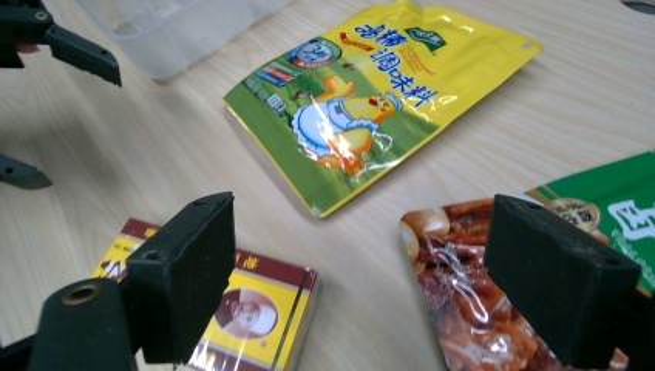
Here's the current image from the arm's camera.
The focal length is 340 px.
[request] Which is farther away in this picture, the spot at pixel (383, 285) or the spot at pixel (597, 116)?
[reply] spot at pixel (597, 116)
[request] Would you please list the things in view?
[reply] Two food packets, a small box, a clear container, black gripper parts and a table.
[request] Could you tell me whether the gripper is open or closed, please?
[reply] It is open.
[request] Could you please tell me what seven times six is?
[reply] Seven times six is forty-two.
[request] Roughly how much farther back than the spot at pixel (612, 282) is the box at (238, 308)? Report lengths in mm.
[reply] 101
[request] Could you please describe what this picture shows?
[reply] A robot gripper's black fingers are seen above a light wood-grain table with a yellow and green packet, a yellow and dark red box, a packet with a food picture on it, and part of a clear plastic container.
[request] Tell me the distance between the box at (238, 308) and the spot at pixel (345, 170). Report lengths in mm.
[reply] 98
